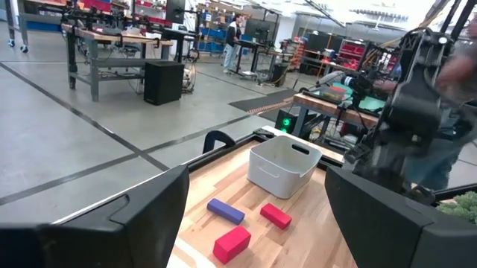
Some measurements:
To grab the purple block located at (218, 207), do I steer left or right?
left
Determine the lateral and vertical displacement of the end effector required to align it with the red block located at (231, 245) in the gripper's own frame.
25 millimetres to the left / 243 millimetres down
Along the direction of approach, how far does the purple block located at (218, 207) lie ahead of the tips?
311 millimetres
How deep is the red block located at (231, 245) relative to the fingertips, in the gripper's pointing direction?
209 millimetres
Gripper vs the purple block located at (218, 207) in the camera picture: move up or move down to point straight at it?
down
